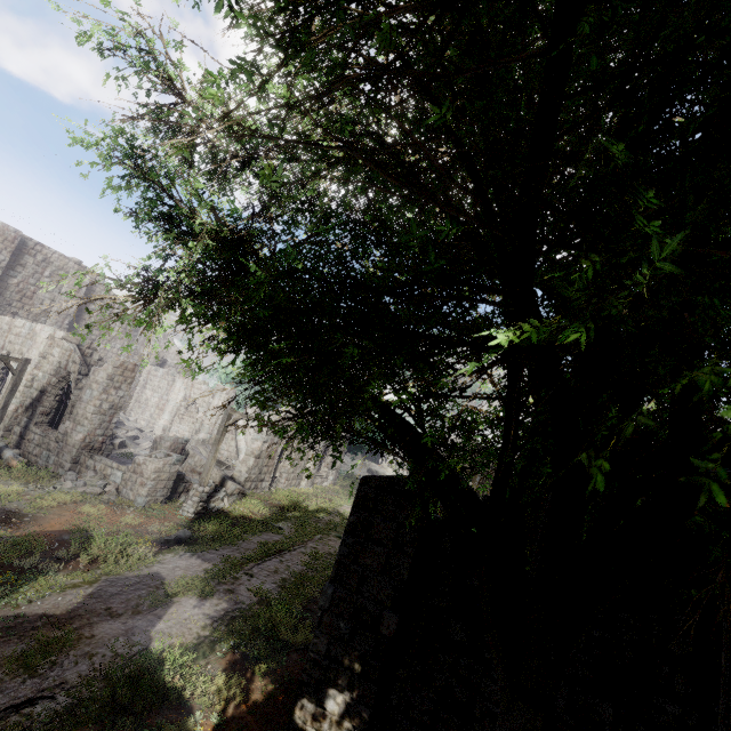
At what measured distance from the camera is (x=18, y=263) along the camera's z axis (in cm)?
2559

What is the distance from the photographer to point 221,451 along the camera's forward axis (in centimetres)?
3125

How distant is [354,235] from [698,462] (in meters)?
3.21

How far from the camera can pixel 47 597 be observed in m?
7.98

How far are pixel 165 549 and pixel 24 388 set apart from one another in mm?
13918

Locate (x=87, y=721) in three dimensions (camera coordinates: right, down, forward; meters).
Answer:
(-4.25, 5.44, 5.59)

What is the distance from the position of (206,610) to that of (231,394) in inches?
1010

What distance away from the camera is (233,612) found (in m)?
9.31

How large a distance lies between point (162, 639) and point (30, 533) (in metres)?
5.98

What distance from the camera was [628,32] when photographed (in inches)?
62.0

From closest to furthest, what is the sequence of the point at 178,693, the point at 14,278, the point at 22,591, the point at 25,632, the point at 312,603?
the point at 178,693 < the point at 25,632 < the point at 22,591 < the point at 312,603 < the point at 14,278

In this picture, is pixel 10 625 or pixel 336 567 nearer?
pixel 336 567

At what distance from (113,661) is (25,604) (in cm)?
259

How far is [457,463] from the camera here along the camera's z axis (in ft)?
10.2

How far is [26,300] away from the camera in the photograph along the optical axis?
26453 mm

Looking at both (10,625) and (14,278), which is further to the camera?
(14,278)

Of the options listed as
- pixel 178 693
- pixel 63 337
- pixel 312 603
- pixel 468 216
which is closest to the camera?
pixel 468 216

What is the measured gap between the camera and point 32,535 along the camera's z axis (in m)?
10.4

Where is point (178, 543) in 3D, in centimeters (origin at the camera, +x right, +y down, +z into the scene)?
(-643, 612, 1259)

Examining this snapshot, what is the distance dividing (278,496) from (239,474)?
9.74 ft

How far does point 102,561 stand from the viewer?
1018cm

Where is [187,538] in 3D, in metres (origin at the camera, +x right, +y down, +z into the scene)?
(-6.25, 6.09, 12.87)

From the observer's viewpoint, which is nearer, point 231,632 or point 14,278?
point 231,632
